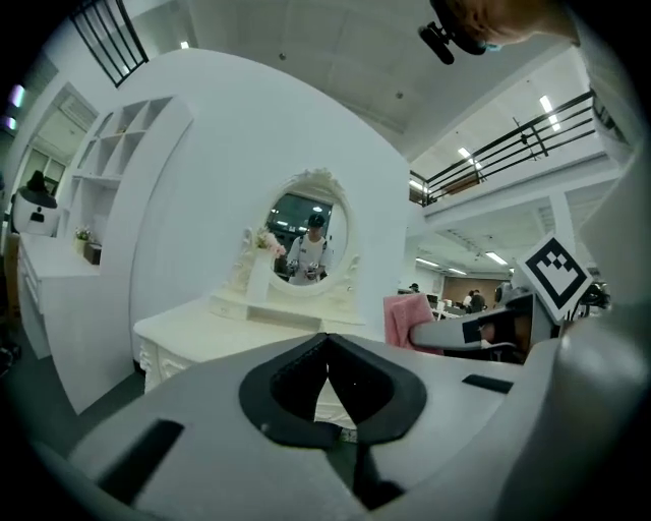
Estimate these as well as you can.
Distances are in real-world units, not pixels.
Query: distance between pixel (450, 160) and pixel (314, 188)? Answer in a sentence.
Result: That's roughly 512.3 cm.
Query: Of the two, pixel (446, 272) and pixel (314, 188), which is closest to the camera? Tell me briefly.
Result: Going with pixel (314, 188).
Query: Give an estimate of the distance between pixel (372, 310) and pixel (304, 309). Tell me briefly.
Result: Close to 41.1 cm.
Query: Which would the camera see as farther away: pixel (450, 160) or pixel (340, 208)? Answer in a sentence.
Result: Pixel (450, 160) is more distant.
Query: Which one is deeper in the image, pixel (304, 309) or pixel (427, 169)? Answer in a sentence.
Result: The more distant is pixel (427, 169).
Query: depth of pixel (372, 310)
Answer in a sentence.
Result: Its depth is about 85.3 cm.
Query: Could you work out the distance between pixel (340, 208) and pixel (446, 272)? Answer in a sentence.
Result: The distance is about 607.6 cm.
